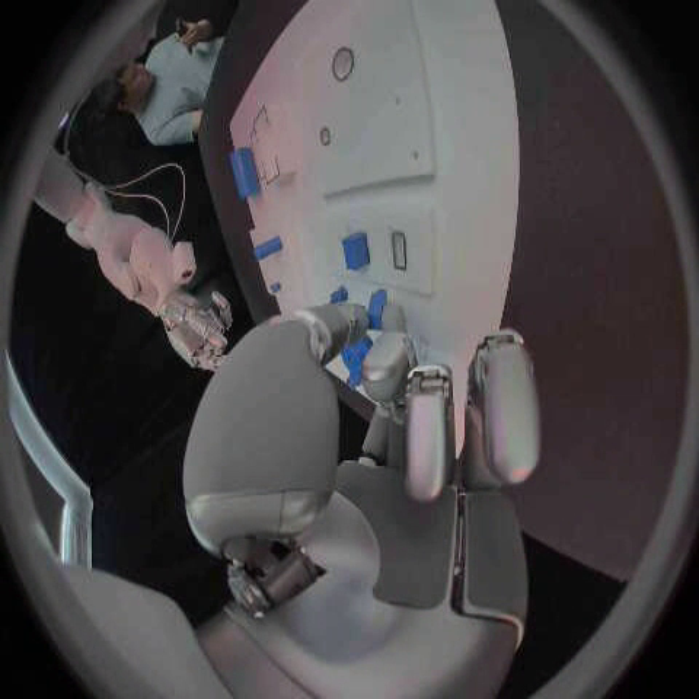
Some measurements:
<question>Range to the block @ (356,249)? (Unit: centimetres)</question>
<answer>14.9 cm</answer>
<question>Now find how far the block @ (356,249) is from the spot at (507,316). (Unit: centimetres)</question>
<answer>11.8 cm</answer>
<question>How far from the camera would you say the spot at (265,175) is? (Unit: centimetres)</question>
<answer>18.3 cm</answer>
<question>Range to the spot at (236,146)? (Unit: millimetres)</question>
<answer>219 mm</answer>
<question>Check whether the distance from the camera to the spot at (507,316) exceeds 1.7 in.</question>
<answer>yes</answer>
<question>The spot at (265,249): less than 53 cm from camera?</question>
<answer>yes</answer>
